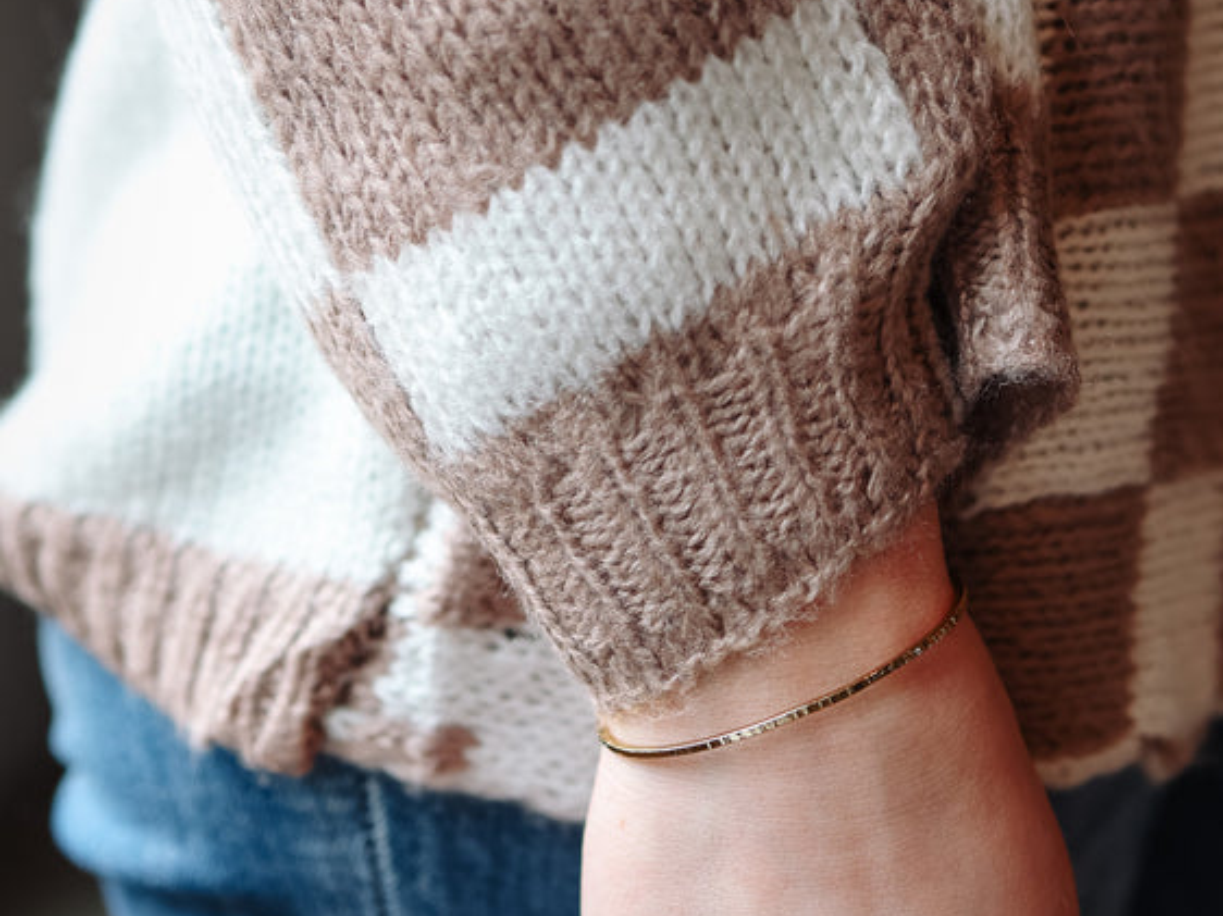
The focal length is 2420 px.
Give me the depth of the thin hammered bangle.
Roughly 38.0 centimetres

